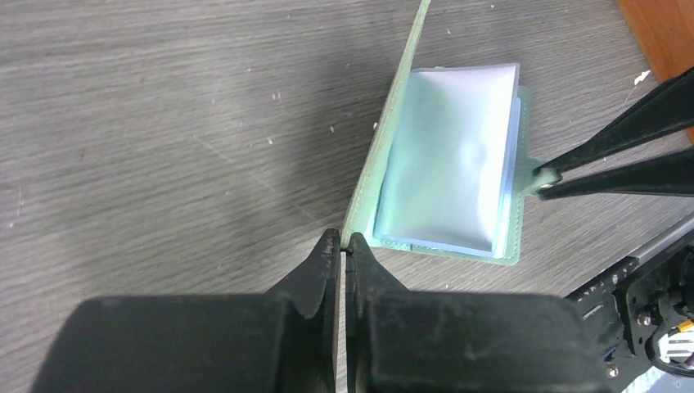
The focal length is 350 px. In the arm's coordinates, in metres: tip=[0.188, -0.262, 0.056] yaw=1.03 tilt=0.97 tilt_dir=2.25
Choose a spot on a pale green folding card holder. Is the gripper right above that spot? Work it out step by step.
Pale green folding card holder: pixel (360, 220)
Spot straight below the gripper: (307, 234)
Error right in the image ~ 0.008 m
Error up in the image ~ 0.008 m
Image right, in the arm's axes = (cos(yaw), sin(yaw)) = (cos(1.03), sin(1.03)) = (0.515, 0.857)
Image up, in the arm's axes = (-sin(yaw), cos(yaw)) = (-0.857, 0.515)
Move = error right * image right + error up * image up = 0.008 * (0.515, 0.857) + 0.008 * (-0.857, 0.515) = (-0.003, 0.011) m
New position = tip + move = (0.188, -0.262) + (-0.003, 0.011) = (0.185, -0.251) m
Length of the move = sqrt((-0.003)**2 + 0.011**2) = 0.011 m
Lined up (within 0.02 m)? 0.011 < 0.02, so yes
